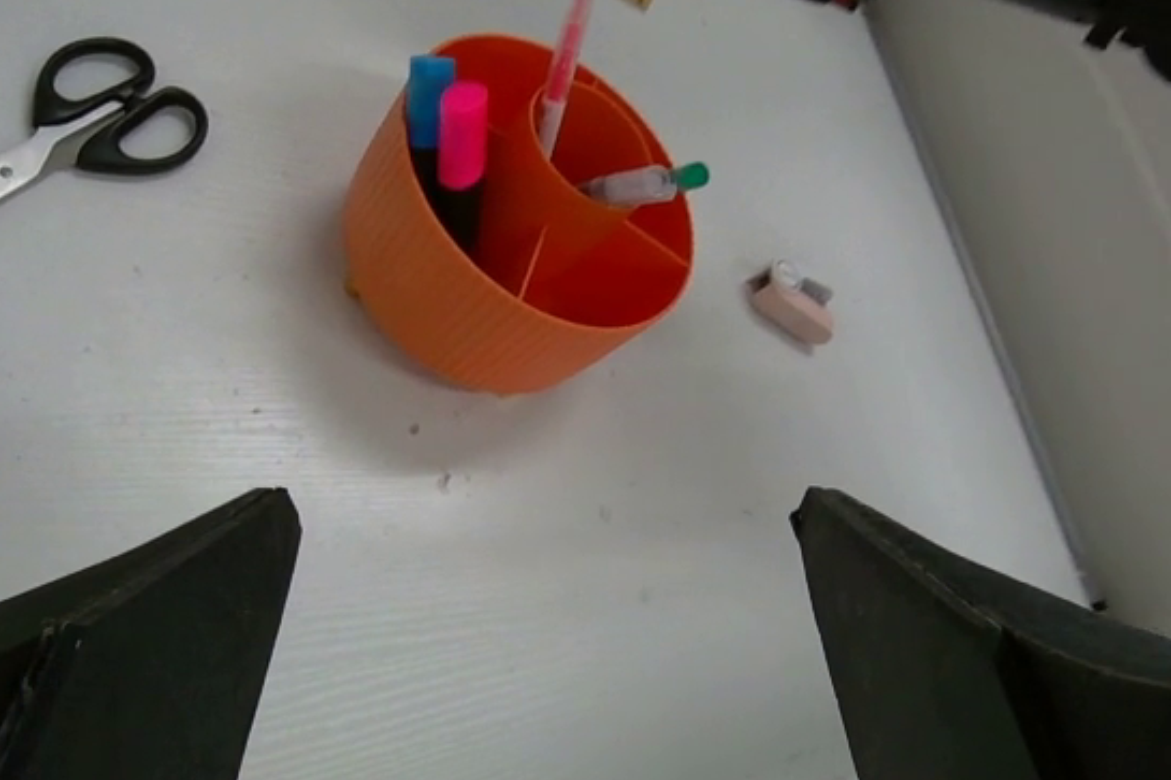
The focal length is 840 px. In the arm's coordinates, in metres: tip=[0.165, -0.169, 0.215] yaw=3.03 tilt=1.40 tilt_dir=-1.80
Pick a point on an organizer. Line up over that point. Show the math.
Organizer: at (570, 273)
Going straight down, the gripper lands at: (251, 680)
Gap right in the image ≈ 0.103 m
Gap up in the image ≈ 0.187 m
Image right, in the arm's axes = (cos(yaw), sin(yaw)) = (cos(3.03), sin(3.03)) = (-0.994, 0.111)
Image up, in the arm's axes = (-sin(yaw), cos(yaw)) = (-0.111, -0.994)
Move = gap right × image right + gap up × image up = 0.103 × (-0.994, 0.111) + 0.187 × (-0.111, -0.994) = (-0.123, -0.174) m
New position = tip + move = (0.165, -0.169) + (-0.123, -0.174) = (0.042, -0.343) m
Distance to move = √((-0.123)² + (-0.174)²) = 0.213 m
Lined up before moving (within 0.02 m)? 0.213 ≥ 0.02, so no
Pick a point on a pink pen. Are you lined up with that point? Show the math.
Pink pen: at (576, 24)
Going straight down, the gripper lands at: (251, 680)
Gap right in the image ≈ 0.046 m
Gap up in the image ≈ 0.220 m
Image right, in the arm's axes = (cos(yaw), sin(yaw)) = (cos(3.03), sin(3.03)) = (-0.994, 0.111)
Image up, in the arm's axes = (-sin(yaw), cos(yaw)) = (-0.111, -0.994)
Move = gap right × image right + gap up × image up = 0.046 × (-0.994, 0.111) + 0.220 × (-0.111, -0.994) = (-0.070, -0.214) m
New position = tip + move = (0.165, -0.169) + (-0.070, -0.214) = (0.095, -0.383) m
Distance to move = √((-0.070)² + (-0.214)²) = 0.225 m
Lined up (within 0.02 m)? 0.225 ≥ 0.02, so no
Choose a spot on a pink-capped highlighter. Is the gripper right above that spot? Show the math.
Pink-capped highlighter: at (467, 99)
Going straight down, the gripper lands at: (251, 680)
Gap right in the image ≈ 0.015 m
Gap up in the image ≈ 0.189 m
Image right, in the arm's axes = (cos(yaw), sin(yaw)) = (cos(3.03), sin(3.03)) = (-0.994, 0.111)
Image up, in the arm's axes = (-sin(yaw), cos(yaw)) = (-0.111, -0.994)
Move = gap right × image right + gap up × image up = 0.015 × (-0.994, 0.111) + 0.189 × (-0.111, -0.994) = (-0.036, -0.186) m
New position = tip + move = (0.165, -0.169) + (-0.036, -0.186) = (0.129, -0.355) m
Distance to move = √((-0.036)² + (-0.186)²) = 0.189 m
Lined up (within 0.02 m)? 0.189 ≥ 0.02, so no
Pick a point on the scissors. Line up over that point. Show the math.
Scissors: at (80, 132)
Going straight down, the gripper lands at: (251, 680)
Gap right in the image ≈ -0.106 m
Gap up in the image ≈ 0.206 m
Image right, in the arm's axes = (cos(yaw), sin(yaw)) = (cos(3.03), sin(3.03)) = (-0.994, 0.111)
Image up, in the arm's axes = (-sin(yaw), cos(yaw)) = (-0.111, -0.994)
Move = gap right × image right + gap up × image up = -0.106 × (-0.994, 0.111) + 0.206 × (-0.111, -0.994) = (0.082, -0.217) m
New position = tip + move = (0.165, -0.169) + (0.082, -0.217) = (0.247, -0.386) m
Distance to move = √(0.082² + (-0.217)²) = 0.232 m
Lined up before moving (within 0.02 m)? 0.232 ≥ 0.02, so no
